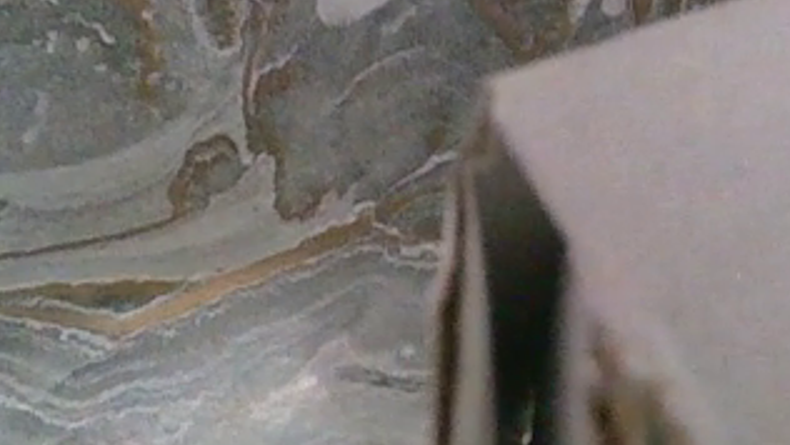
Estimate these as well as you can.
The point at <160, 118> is 0.00 m above the table.
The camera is 0.11 m above the table.
